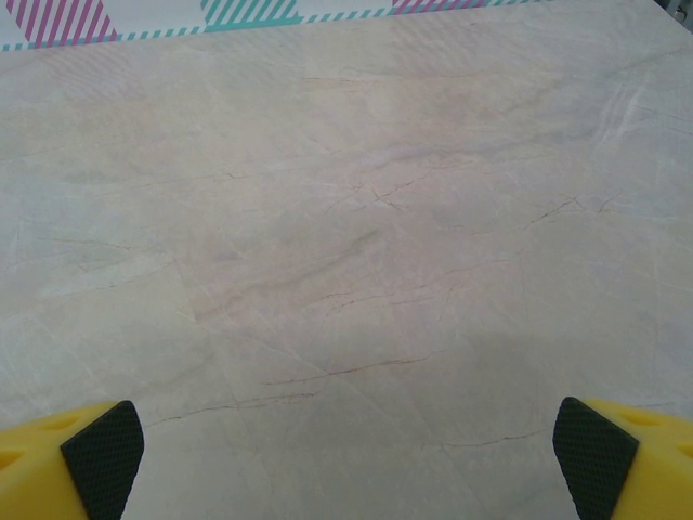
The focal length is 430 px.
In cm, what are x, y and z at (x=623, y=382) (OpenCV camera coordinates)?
(10.6, 4.6, 15.8)

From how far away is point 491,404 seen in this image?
0.516 ft

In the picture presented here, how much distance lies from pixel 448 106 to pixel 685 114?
0.137 metres

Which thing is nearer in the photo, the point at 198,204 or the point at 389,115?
the point at 198,204

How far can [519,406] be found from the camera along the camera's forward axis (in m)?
0.156

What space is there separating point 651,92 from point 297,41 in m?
0.253

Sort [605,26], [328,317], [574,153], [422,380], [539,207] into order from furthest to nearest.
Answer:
[605,26], [574,153], [539,207], [328,317], [422,380]

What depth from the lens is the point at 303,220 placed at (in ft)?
0.727

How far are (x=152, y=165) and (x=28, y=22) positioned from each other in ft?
0.837

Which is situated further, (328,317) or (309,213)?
(309,213)

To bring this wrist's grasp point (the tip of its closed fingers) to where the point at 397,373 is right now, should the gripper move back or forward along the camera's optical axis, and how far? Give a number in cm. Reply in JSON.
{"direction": "forward", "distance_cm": 7.5}

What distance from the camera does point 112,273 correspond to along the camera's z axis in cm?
21.0

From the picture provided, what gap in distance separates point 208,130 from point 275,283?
13.3cm

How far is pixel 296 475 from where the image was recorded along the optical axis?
5.81 inches

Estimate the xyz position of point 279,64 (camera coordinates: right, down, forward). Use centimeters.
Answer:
(-4.7, -14.9, 32.1)

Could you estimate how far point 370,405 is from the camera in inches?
6.31

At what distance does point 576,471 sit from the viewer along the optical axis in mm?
86

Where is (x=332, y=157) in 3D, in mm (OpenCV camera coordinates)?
(-5, -61, 249)

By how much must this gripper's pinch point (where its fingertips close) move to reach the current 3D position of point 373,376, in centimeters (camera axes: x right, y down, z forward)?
(1.1, 1.0, 7.5)

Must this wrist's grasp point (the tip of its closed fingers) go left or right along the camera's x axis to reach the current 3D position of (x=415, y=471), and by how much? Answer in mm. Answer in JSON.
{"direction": "right", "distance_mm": 24}

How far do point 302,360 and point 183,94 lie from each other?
0.746 feet

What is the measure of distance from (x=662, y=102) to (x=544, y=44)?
0.308 ft

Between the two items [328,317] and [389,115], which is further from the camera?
[389,115]

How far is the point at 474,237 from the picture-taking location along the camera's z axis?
20.6 centimetres

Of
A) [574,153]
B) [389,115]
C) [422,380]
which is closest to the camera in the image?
[422,380]

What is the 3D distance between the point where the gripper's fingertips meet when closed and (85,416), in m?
0.053

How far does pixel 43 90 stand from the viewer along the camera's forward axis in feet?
1.059
